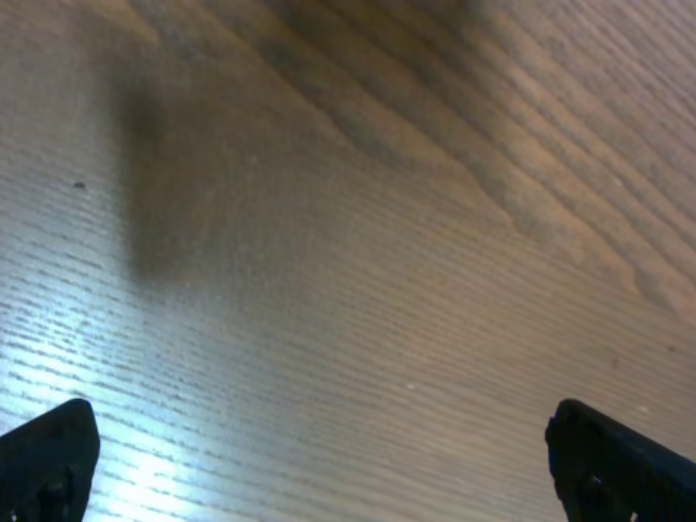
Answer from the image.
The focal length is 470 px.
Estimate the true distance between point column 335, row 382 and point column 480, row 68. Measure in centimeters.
14.4 centimeters
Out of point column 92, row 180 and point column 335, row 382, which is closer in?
point column 92, row 180
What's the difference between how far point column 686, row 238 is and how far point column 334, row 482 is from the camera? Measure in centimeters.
4.5 centimeters
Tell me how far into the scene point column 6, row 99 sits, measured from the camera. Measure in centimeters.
14.3 centimeters
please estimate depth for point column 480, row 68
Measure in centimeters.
19.8 centimeters
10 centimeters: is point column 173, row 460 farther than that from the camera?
yes
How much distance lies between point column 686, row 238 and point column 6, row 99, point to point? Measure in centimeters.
30.9 centimeters
